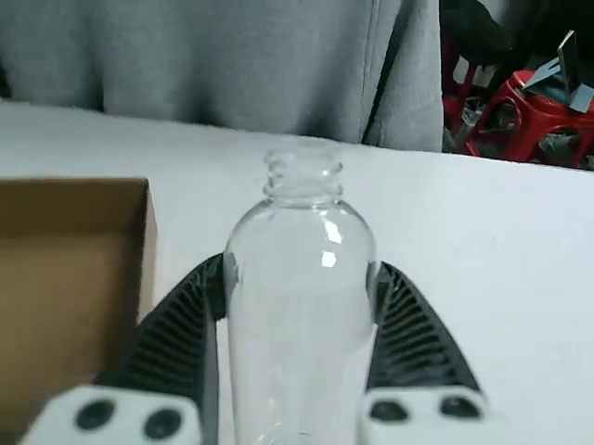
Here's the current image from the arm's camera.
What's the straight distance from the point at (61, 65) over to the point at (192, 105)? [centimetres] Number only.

12.6

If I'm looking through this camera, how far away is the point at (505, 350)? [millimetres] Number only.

324

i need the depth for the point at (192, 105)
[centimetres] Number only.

44.7

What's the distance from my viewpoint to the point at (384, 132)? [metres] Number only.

0.494

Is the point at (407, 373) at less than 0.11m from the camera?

Yep.

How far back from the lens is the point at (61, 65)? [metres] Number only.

0.406

